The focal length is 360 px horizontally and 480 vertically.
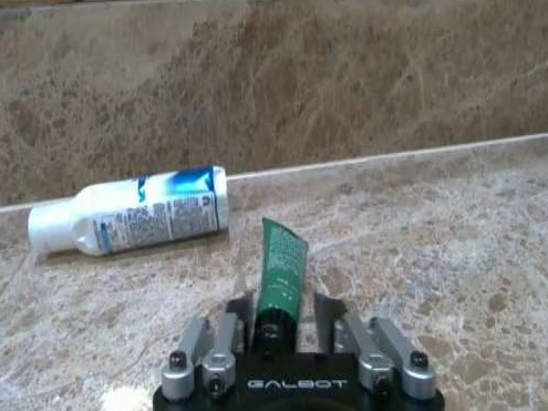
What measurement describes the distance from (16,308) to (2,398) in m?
0.057

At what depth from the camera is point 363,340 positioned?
0.148 meters

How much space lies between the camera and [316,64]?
1.069ft

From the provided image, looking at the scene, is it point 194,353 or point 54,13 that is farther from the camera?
point 54,13

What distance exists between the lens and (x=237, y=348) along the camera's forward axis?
15.5cm

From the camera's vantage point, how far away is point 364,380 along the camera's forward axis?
5.04 inches

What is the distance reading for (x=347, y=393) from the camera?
0.125m

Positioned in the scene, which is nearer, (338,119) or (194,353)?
(194,353)

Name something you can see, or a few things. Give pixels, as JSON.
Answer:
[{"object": "small green tube", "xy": [280, 267]}]

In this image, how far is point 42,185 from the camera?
0.310 meters

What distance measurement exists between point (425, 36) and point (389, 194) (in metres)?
0.121

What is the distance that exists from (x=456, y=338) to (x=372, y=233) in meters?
0.088

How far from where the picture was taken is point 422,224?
0.294 m

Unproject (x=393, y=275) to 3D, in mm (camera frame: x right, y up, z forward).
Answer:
(83, -36, 251)

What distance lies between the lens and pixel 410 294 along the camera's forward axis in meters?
0.239

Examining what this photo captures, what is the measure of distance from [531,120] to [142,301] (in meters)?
0.426

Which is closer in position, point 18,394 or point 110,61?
point 18,394

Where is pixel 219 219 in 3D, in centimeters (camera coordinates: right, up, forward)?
(-4.1, -0.8, 27.1)
